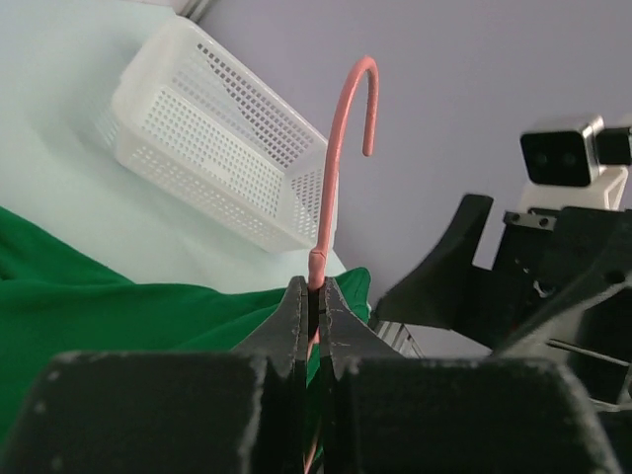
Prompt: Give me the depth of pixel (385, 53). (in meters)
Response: 0.650

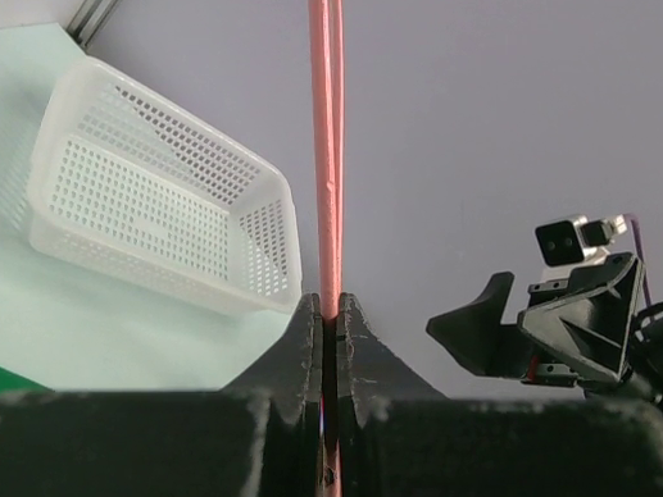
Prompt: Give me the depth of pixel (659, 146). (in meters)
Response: 0.663

